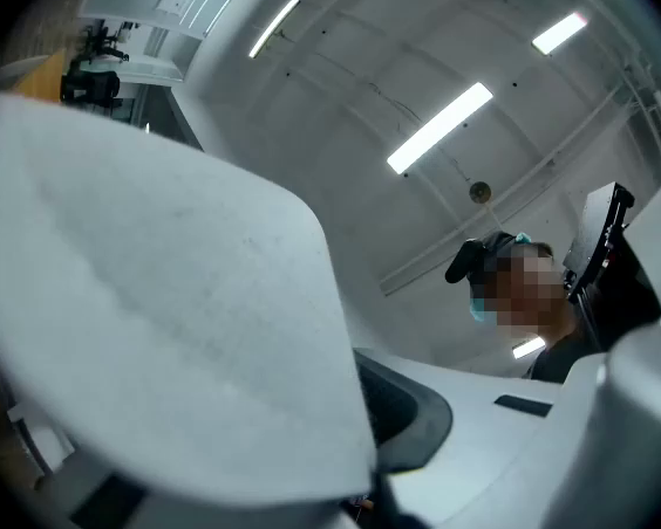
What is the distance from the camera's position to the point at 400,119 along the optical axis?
5.586 ft

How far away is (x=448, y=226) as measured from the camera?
181.4cm

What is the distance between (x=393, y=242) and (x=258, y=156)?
228.9 cm

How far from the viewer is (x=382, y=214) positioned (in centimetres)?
220.6

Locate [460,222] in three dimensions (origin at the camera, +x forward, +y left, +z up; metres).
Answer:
(1.718, -1.495, 0.481)

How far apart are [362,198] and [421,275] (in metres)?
1.284

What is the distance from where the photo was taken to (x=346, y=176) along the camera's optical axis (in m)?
2.298

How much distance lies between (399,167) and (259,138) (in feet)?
8.103

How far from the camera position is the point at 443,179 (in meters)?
1.661

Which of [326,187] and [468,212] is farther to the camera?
[326,187]

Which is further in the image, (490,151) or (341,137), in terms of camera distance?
(341,137)

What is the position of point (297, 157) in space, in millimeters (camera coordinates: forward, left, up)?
(2575, 558, 1729)

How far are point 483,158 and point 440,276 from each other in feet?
4.797

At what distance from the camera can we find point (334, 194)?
2.465m

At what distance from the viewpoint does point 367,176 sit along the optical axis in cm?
215.4

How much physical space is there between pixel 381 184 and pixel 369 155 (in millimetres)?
430

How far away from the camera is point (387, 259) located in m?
2.337

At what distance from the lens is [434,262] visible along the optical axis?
6.400 ft

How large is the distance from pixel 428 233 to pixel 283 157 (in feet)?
8.168

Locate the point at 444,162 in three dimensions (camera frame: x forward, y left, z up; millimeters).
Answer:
(1580, -1269, 1156)

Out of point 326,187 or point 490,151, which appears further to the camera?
point 326,187
